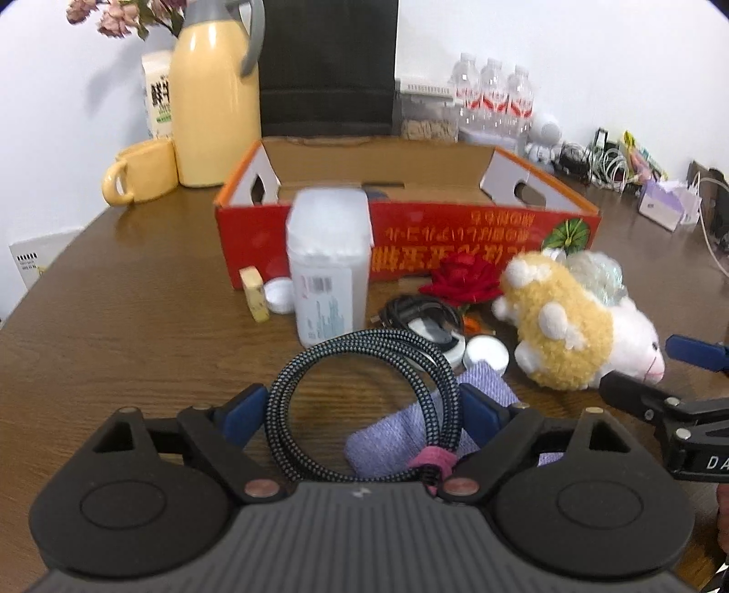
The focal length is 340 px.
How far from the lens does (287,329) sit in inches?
8.85

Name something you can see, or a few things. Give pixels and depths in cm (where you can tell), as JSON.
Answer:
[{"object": "coiled black-and-white braided cable", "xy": [364, 401]}, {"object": "black cable", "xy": [409, 310]}, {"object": "mug", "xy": [141, 171], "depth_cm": 38.6}, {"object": "yellow jug", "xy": [214, 104], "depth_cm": 37.4}, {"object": "clear plastic container", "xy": [328, 273]}, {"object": "small yellow block", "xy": [255, 296], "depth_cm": 21.4}]

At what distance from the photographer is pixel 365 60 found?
18.56 inches

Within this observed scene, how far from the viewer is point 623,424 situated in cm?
16.6

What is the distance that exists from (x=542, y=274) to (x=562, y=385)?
70 mm

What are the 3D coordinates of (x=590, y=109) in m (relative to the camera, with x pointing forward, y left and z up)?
(0.612, -0.573, 0.492)

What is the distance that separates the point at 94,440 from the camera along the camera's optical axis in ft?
0.21

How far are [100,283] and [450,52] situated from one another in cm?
72.5

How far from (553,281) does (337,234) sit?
0.441 ft

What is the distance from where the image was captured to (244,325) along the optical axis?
0.23 m

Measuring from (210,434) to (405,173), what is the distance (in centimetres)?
43.0

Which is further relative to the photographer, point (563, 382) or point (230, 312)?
point (230, 312)

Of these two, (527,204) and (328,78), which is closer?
(527,204)

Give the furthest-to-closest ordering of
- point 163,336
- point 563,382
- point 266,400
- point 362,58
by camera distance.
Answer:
point 362,58 → point 163,336 → point 563,382 → point 266,400

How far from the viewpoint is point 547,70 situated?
55.8 centimetres

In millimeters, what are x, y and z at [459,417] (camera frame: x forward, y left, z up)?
(129, -39, -46)

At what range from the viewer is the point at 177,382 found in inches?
7.28

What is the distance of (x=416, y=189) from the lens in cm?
44.2
